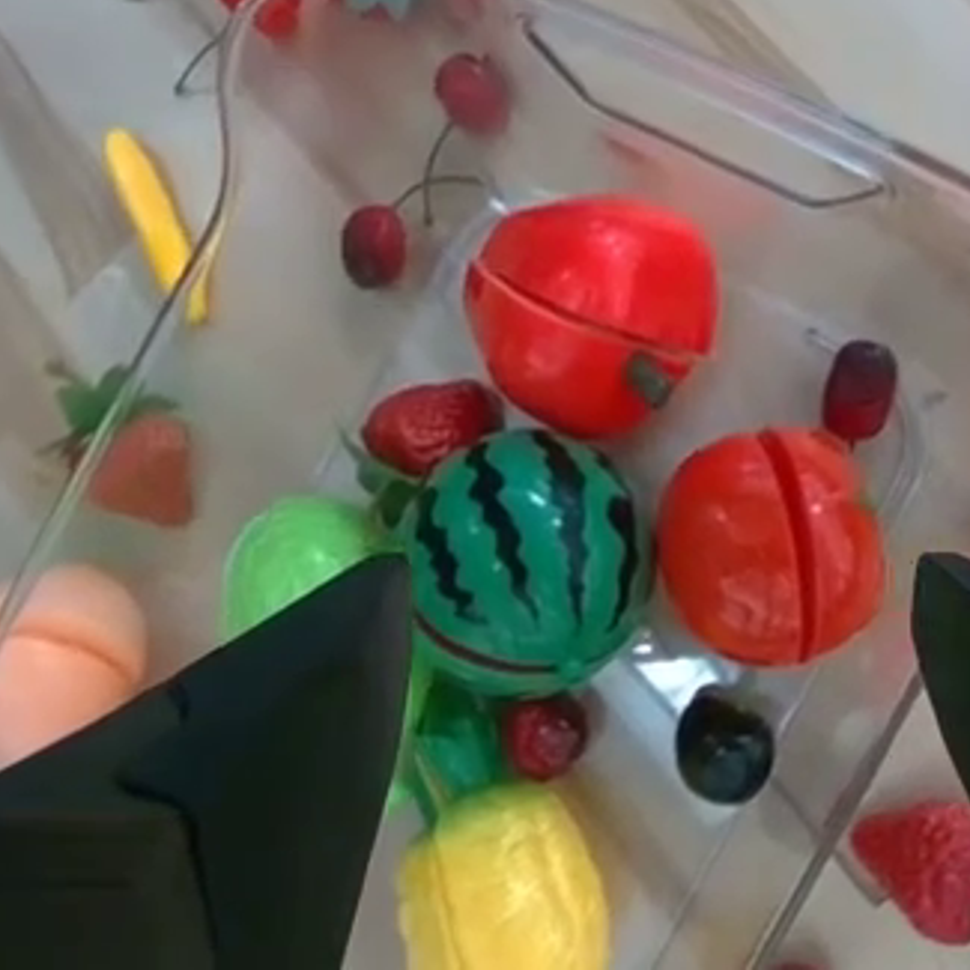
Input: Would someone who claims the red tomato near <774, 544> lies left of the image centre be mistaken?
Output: yes
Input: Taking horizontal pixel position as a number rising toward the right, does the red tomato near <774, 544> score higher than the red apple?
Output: yes
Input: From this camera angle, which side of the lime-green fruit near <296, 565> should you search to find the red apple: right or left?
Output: right
